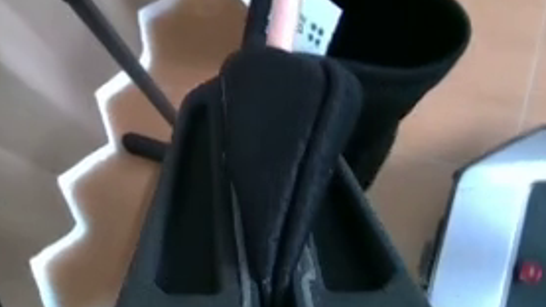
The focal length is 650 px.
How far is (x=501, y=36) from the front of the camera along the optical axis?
1.318m

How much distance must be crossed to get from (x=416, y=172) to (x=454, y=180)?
0.243m

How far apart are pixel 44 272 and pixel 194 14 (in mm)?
641

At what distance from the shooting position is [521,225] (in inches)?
39.00

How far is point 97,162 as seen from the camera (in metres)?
1.307

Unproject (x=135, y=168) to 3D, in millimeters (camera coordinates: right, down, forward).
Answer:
(-293, 30, 1317)

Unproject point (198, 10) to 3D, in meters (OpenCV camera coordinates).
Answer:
(-0.171, -0.322, 1.404)

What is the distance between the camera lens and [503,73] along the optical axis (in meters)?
1.294

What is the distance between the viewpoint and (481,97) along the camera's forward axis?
128.7 cm

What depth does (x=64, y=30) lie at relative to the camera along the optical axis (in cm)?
102.0

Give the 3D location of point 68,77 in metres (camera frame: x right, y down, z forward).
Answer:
(-0.363, -0.134, 1.083)

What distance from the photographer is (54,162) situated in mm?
1146

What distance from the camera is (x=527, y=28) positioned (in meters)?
1.314

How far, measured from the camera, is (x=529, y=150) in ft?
3.281
